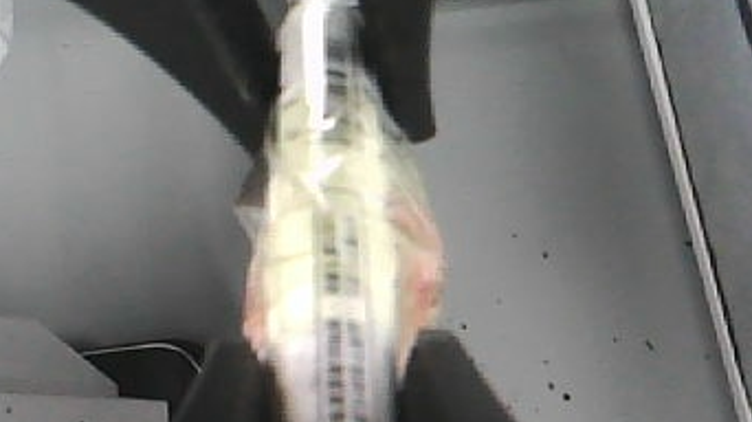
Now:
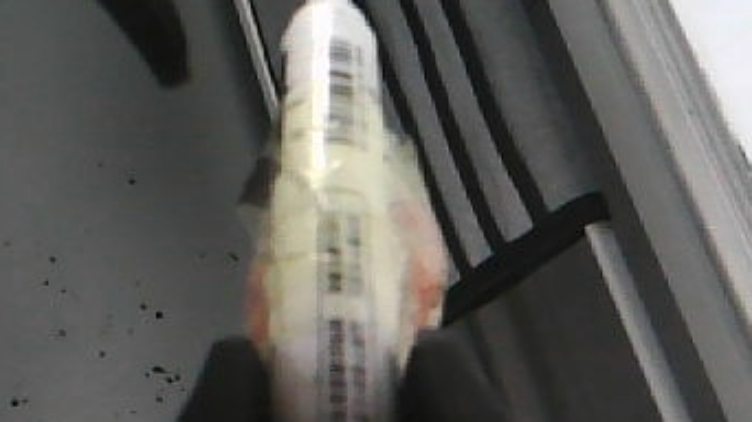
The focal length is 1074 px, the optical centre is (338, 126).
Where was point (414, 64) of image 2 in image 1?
out of view
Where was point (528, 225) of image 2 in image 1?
out of view
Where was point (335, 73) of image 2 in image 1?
moved
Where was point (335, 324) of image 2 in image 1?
moved
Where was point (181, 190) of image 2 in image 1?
[594, 268]
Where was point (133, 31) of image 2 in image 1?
moved
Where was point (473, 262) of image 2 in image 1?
out of view
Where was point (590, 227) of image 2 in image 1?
out of view
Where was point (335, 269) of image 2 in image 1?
moved
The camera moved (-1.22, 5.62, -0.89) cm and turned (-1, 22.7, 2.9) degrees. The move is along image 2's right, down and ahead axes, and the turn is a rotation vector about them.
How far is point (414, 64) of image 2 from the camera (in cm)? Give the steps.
In image 1: out of view, so can't triangulate
Depth by eye ≈ 52.7 cm
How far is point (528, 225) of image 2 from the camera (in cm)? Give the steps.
In image 1: out of view, so can't triangulate
Depth by eye ≈ 45.9 cm
